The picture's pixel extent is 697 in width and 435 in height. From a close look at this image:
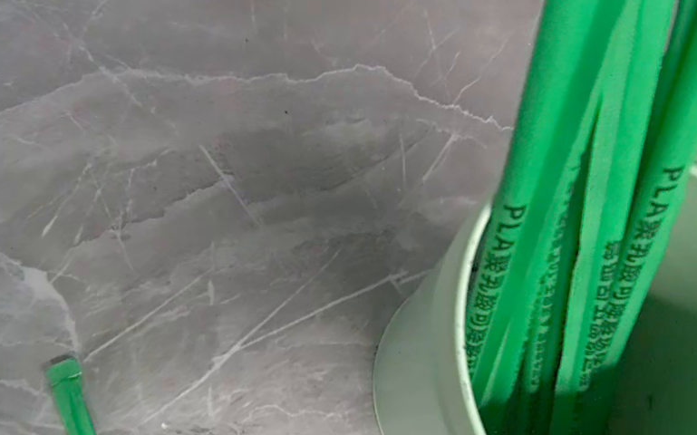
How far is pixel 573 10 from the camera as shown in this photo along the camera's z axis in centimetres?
11.0

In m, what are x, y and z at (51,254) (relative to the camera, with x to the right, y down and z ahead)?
(-0.142, 0.017, 0.284)

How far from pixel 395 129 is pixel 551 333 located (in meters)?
0.160

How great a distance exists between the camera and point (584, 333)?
0.168 meters

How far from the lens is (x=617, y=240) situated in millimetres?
149

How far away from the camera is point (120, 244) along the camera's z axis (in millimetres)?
287

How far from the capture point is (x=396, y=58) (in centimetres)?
32.4

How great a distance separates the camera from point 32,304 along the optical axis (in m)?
0.276

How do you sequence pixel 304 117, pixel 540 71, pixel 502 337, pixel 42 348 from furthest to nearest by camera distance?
pixel 304 117 > pixel 42 348 > pixel 502 337 > pixel 540 71

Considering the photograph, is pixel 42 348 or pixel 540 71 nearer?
pixel 540 71

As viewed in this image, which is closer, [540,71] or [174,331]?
[540,71]

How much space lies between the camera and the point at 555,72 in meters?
0.117

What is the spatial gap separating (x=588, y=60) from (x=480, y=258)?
0.154 ft

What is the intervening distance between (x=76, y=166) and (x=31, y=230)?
0.119 feet

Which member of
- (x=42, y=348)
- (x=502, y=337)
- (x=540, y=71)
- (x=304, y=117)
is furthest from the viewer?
(x=304, y=117)

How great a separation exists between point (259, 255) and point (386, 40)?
126mm

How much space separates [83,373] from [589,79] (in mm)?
243

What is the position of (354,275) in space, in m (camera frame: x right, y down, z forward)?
(0.002, 0.027, 0.289)

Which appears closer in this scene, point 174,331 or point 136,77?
point 174,331

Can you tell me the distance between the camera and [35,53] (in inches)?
12.37

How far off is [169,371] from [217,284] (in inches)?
1.70

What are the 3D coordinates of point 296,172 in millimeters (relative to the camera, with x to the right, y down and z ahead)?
(-27, -20, 302)

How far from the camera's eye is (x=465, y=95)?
0.320 metres
